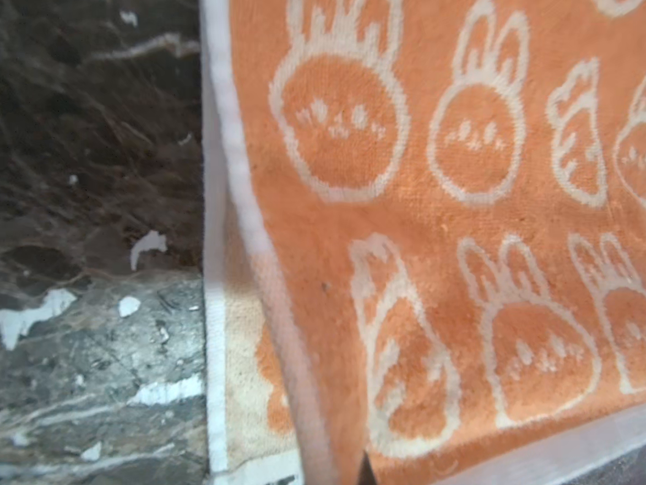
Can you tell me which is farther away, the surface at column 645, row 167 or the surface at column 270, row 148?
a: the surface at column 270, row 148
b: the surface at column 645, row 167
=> b
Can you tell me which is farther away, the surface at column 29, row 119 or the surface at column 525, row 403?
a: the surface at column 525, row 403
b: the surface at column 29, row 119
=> a
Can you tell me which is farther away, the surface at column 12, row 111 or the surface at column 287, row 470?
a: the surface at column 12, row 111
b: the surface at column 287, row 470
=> b
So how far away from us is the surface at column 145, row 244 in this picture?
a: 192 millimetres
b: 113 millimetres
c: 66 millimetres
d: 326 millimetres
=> b
